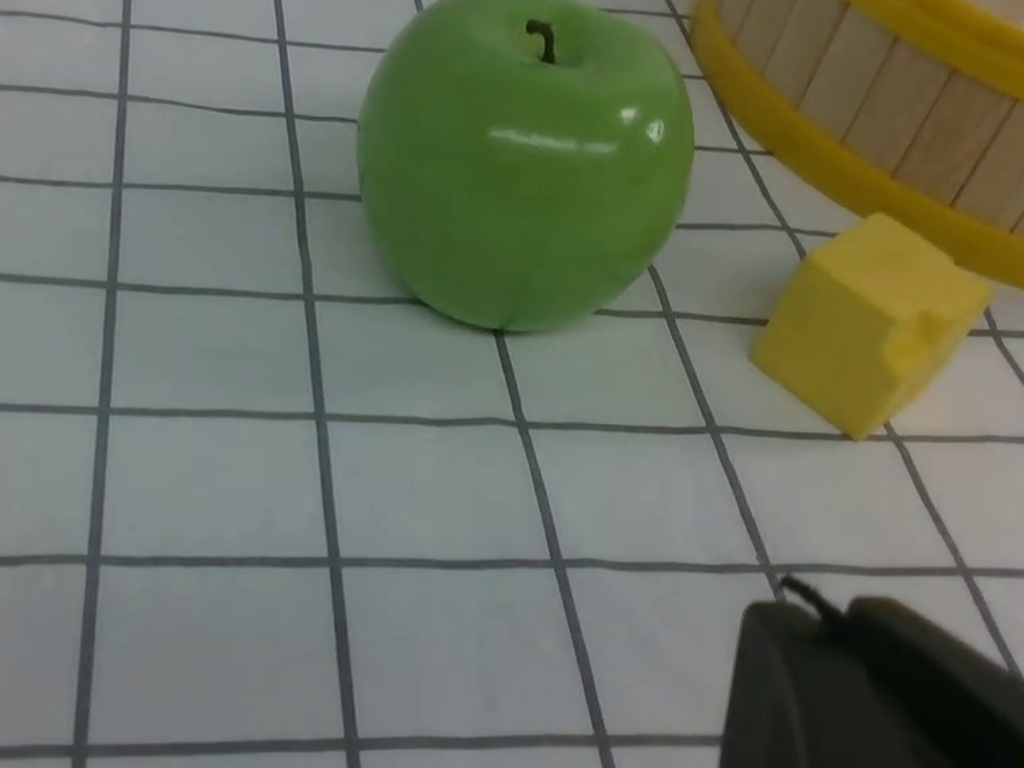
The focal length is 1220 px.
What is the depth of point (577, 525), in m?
0.27
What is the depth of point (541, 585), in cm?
25.3
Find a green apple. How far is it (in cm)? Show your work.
Location: (523, 127)
Endpoints: (359, 117), (682, 205)
Size in the image = √((682 − 359)² + (205 − 117)²) = 335 px
True size ≈ 7.6 cm
Depth = focal length × true size ÷ size in the image = 1220 × 7.6 ÷ 335 = 27.7 cm
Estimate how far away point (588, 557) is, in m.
0.26
